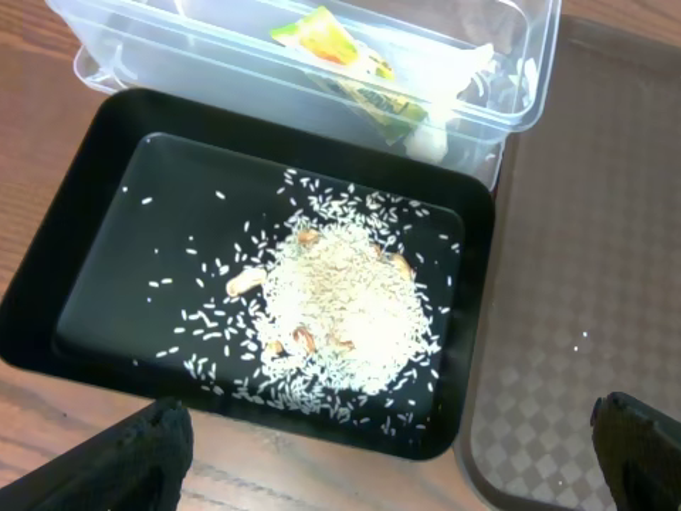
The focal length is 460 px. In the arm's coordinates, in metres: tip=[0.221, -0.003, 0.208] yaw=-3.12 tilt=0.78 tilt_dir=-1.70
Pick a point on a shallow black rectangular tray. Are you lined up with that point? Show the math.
Shallow black rectangular tray: pixel (118, 270)
Spot straight below the gripper: (336, 408)
Error right in the image: about -0.149 m
Error up in the image: about 0.085 m
Image right, in the arm's axes = (cos(yaw), sin(yaw)) = (cos(-3.12), sin(-3.12)) = (-1.000, -0.022)
Image up, in the arm's axes = (-sin(yaw), cos(yaw)) = (0.022, -1.000)
Move = error right * image right + error up * image up = -0.149 * (-1.000, -0.022) + 0.085 * (0.022, -1.000) = (0.151, -0.082) m
New position = tip + move = (0.221, -0.003) + (0.151, -0.082) = (0.372, -0.085) m
Length of the move = sqrt(0.151^2 + (-0.082)^2) = 0.172 m
Lined up (within 0.02 m)? 0.172 >= 0.02, so no
